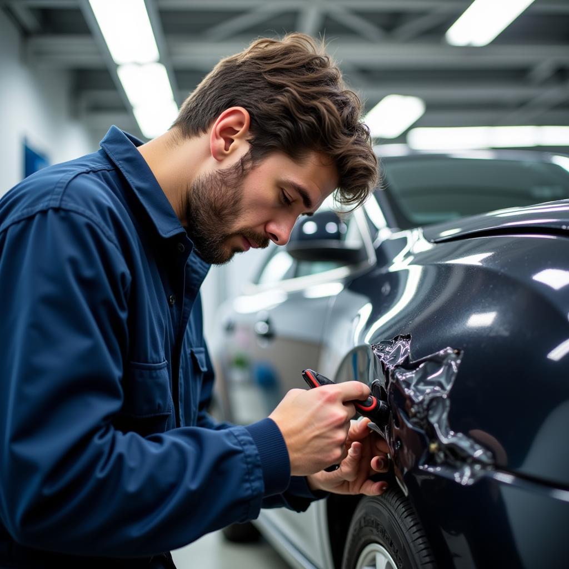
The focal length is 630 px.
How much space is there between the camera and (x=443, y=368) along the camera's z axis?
3.07 ft

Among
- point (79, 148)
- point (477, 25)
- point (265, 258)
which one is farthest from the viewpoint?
point (79, 148)

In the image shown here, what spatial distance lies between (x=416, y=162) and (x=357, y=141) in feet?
2.81

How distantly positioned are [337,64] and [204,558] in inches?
85.8

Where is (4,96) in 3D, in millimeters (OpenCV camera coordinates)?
(-2183, -1464, 4875)

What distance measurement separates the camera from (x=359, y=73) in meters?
6.65

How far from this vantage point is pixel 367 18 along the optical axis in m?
5.61

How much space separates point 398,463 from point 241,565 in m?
1.88

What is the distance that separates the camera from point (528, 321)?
0.85 m

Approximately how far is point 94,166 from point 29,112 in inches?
197

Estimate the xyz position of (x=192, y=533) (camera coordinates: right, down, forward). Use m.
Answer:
(-0.13, 0.36, 0.90)

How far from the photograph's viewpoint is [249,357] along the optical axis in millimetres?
2447

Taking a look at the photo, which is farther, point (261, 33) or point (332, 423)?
point (261, 33)

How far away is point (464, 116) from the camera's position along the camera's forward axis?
8.20 m

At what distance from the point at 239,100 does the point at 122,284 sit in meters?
0.50

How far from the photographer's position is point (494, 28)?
15.6 ft

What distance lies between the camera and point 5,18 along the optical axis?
4.95 meters

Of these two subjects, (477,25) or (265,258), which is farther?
(477,25)

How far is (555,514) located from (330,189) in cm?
78

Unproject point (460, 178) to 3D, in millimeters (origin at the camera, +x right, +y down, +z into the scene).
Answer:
(600, -361, 2135)

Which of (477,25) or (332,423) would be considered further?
(477,25)

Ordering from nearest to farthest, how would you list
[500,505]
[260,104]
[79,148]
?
[500,505]
[260,104]
[79,148]

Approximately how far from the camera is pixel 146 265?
1.11 m
